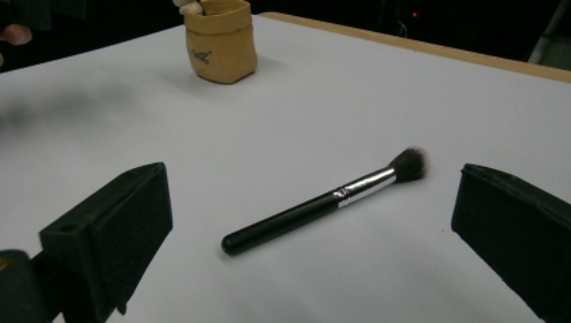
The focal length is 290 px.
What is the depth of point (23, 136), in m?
0.28
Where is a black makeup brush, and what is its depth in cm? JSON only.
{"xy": [327, 201], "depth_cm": 18.1}
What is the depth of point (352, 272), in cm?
15.7
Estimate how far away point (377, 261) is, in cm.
16.1
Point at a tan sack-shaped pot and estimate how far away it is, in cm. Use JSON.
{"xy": [220, 39], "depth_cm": 31.1}
